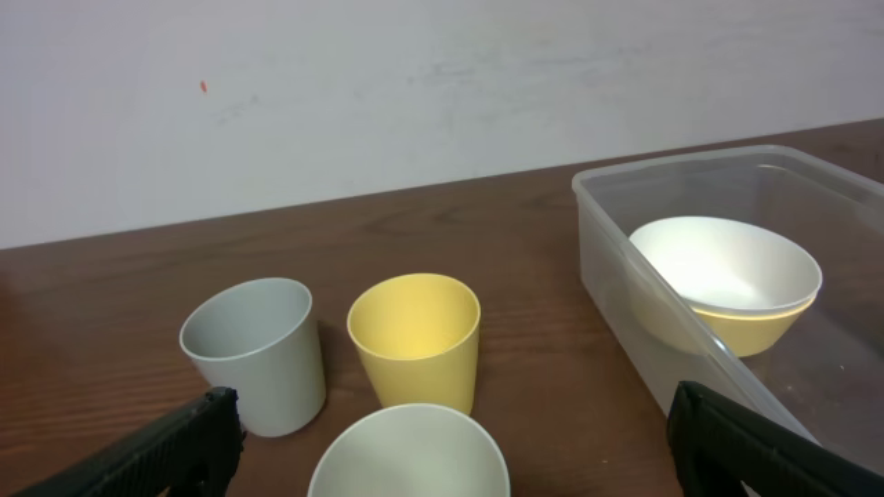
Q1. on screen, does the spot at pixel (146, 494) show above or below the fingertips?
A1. below

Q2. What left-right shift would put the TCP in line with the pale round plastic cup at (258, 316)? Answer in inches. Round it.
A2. left: 5

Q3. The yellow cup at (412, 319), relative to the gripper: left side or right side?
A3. left

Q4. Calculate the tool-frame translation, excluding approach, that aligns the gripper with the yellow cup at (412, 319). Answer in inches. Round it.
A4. left: 1, down: 4

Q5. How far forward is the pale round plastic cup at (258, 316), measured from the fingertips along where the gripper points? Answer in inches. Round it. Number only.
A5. 7

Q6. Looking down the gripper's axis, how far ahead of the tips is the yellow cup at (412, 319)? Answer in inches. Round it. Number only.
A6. 7

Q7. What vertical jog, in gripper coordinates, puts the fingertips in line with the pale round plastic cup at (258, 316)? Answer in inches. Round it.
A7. down: 4

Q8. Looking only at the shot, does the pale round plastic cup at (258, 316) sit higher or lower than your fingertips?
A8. higher

